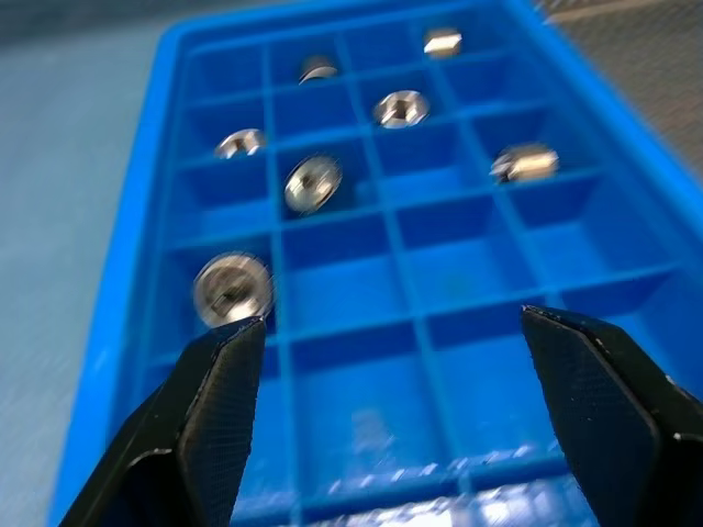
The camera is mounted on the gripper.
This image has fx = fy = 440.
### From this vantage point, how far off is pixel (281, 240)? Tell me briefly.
Maybe 20.1 cm.

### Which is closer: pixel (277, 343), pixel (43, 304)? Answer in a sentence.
Pixel (277, 343) is closest.

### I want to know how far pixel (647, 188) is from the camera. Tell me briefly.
17.4 cm from the camera.

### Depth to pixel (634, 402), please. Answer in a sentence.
That's 6.5 cm.

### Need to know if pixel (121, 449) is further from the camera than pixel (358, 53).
No.

